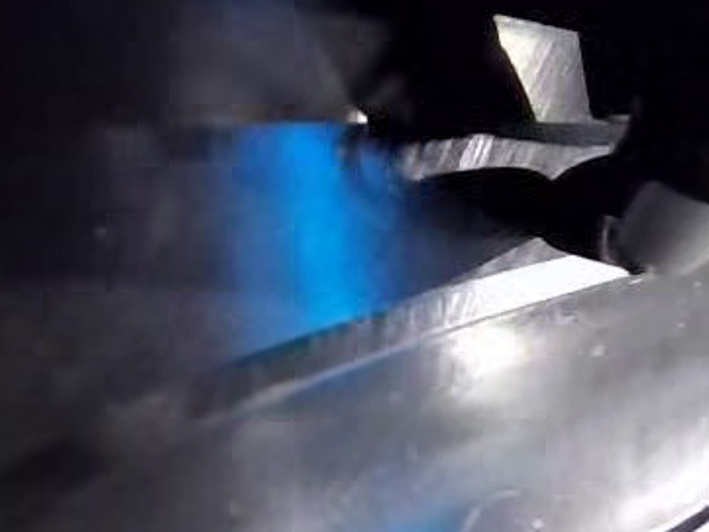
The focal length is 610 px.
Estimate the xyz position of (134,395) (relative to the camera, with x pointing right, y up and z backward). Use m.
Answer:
(-0.028, -0.017, -0.080)

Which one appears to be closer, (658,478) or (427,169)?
(427,169)

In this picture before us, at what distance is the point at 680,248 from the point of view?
7.2cm

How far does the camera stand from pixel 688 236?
0.228 feet

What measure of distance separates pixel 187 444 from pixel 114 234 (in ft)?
0.095

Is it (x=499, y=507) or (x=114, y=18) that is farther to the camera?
(x=499, y=507)

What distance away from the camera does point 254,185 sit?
84 mm

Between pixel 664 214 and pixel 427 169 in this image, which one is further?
pixel 427 169

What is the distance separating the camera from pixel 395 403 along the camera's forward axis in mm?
94

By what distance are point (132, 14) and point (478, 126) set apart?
0.049 meters

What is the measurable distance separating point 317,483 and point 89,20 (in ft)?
0.220

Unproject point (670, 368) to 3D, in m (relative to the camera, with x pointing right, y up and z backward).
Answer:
(0.064, -0.021, -0.122)

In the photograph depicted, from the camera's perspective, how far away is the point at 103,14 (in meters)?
0.074

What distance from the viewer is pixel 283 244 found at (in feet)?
0.283

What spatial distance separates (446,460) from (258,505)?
0.031 m

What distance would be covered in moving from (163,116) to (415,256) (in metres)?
0.040

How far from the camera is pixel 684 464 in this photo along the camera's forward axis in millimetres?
126

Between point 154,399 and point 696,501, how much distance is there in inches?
4.52

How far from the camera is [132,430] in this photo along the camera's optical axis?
0.080 m

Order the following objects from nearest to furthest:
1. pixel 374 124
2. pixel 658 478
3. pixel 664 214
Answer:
pixel 664 214
pixel 374 124
pixel 658 478

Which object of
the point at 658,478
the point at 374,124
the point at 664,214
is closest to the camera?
the point at 664,214

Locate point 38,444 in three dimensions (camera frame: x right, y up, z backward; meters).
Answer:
(-0.039, -0.022, -0.076)

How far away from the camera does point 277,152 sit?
85 millimetres
